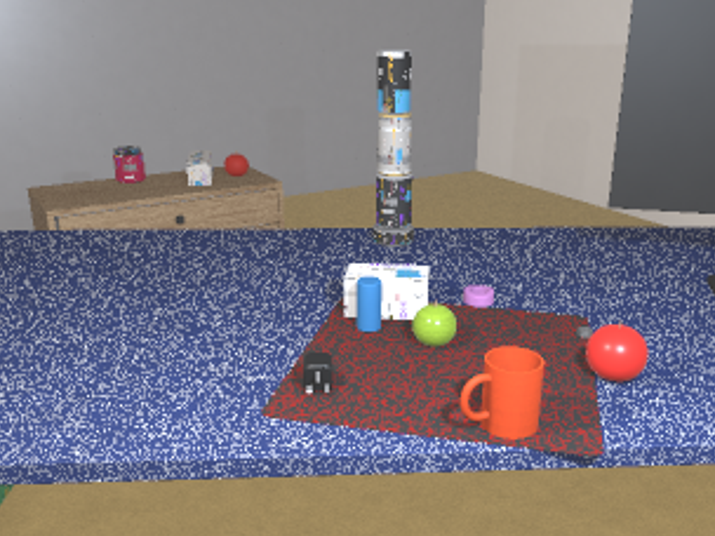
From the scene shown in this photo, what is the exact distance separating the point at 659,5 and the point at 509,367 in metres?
0.653

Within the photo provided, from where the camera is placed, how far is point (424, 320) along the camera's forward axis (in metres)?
1.044

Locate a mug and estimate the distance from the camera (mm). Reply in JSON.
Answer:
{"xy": [509, 393], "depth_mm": 820}

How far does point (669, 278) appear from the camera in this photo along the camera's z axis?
1332mm

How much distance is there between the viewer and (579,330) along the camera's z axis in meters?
1.097

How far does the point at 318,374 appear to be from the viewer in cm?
92.6

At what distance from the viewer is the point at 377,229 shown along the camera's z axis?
1.518 metres

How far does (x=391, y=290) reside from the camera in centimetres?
114.6

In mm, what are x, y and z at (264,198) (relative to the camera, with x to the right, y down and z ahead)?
(-278, -209, 2253)

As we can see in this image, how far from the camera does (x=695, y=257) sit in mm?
1445

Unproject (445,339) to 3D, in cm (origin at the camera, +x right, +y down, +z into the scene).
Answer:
(12.8, 10.4, 104.7)

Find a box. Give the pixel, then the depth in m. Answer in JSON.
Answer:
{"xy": [396, 287], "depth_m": 1.144}

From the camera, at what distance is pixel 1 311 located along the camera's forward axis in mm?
1207

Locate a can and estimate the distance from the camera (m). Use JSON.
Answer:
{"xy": [393, 144], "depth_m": 1.449}
